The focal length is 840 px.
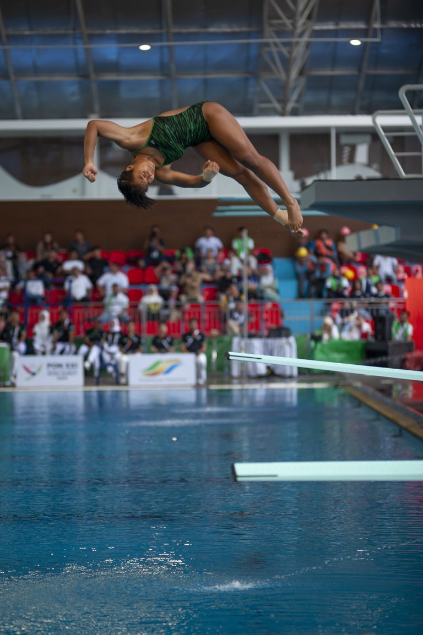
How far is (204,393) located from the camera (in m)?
17.8

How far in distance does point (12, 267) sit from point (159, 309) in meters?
3.44

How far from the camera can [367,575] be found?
233 inches

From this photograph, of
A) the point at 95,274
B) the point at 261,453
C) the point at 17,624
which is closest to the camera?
the point at 17,624

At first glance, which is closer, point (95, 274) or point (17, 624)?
point (17, 624)

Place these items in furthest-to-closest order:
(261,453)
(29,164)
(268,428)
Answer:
(29,164) > (268,428) > (261,453)

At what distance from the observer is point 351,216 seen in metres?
11.4

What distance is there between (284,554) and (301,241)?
1461cm

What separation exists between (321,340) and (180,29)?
10.6 meters

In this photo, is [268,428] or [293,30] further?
[293,30]

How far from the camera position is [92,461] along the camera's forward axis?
34.2 feet

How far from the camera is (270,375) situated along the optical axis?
2008 cm

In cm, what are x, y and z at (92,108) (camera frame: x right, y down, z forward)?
(-351, -617, 2475)

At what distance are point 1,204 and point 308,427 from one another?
6426mm

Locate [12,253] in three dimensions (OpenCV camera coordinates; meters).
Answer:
(-4.31, -1.38, 18.19)

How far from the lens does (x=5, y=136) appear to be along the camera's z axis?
896 inches

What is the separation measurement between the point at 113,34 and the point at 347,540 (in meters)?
20.3

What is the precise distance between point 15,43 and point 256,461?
59.0 ft

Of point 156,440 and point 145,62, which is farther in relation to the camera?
point 145,62

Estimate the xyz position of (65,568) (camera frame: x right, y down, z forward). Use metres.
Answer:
(-1.06, 1.82, 6.12)

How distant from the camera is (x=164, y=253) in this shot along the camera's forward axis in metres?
20.1

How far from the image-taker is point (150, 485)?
9023mm

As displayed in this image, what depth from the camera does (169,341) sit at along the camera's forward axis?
1902 centimetres
